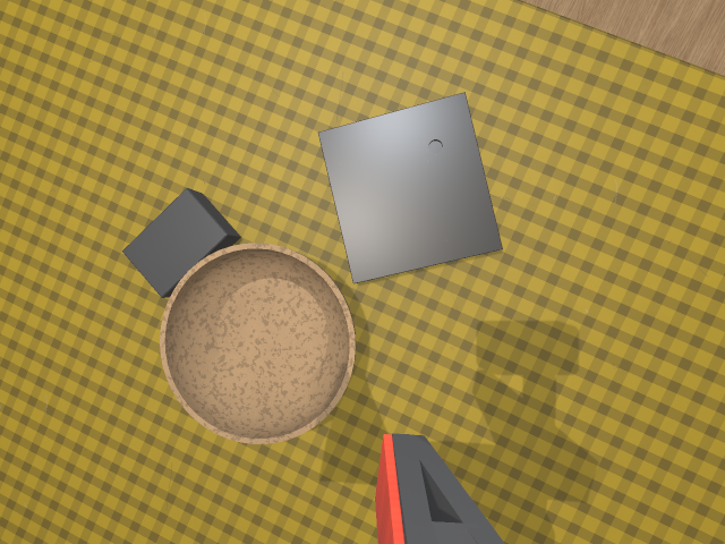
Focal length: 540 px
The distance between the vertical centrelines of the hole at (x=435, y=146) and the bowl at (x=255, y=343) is 173 mm.
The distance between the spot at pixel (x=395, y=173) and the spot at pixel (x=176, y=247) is 159 mm.
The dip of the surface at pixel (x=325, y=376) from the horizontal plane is 49 deg.
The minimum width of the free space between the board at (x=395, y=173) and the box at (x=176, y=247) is 75 mm.
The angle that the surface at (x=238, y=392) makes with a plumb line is 44 deg.
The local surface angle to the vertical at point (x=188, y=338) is 28 deg.
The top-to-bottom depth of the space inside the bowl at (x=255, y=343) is 43 mm.
